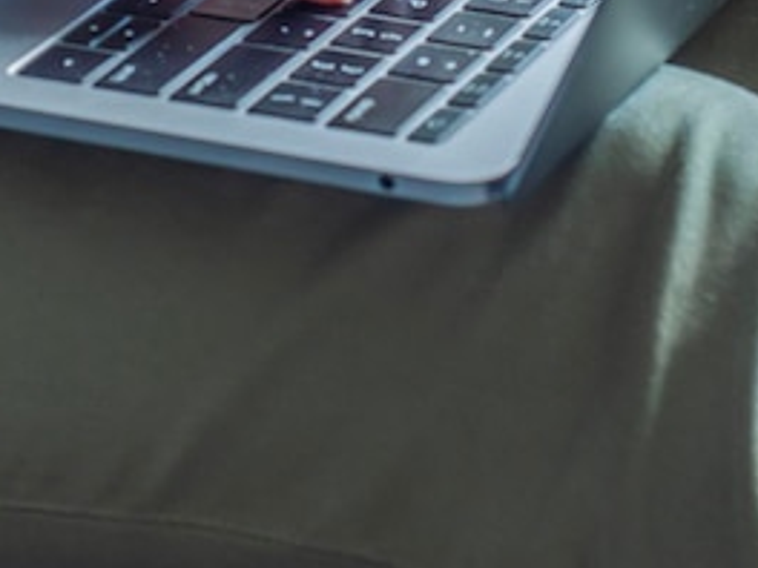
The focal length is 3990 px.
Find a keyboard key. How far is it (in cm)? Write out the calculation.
Pixel: (231, 76)
Endpoints: (176, 98), (279, 55)
Apparent span = √((279 - 176)² + (98 - 55)²) = 112 px
True span ≈ 2.8 cm
Depth = focal length · true span / apparent span = 3990 · 2.8 / 112 = 99.8 cm
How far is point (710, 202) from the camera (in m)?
0.96
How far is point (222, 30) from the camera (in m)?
1.02
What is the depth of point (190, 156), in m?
0.97
